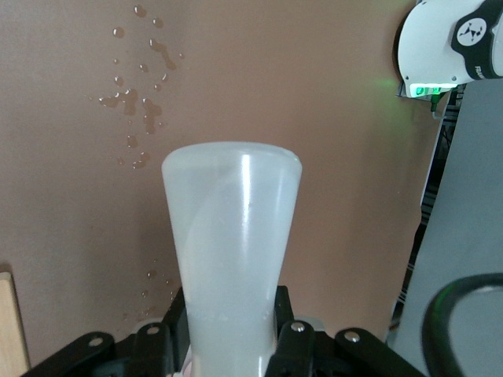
Q1. How far in front of the end effector tip, along its axis, is the cutting board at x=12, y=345?
A1. 14.8 centimetres.

Q2. teleop check: sideways distance from claw to the cutting board?
A2. 24.5 centimetres to the left.

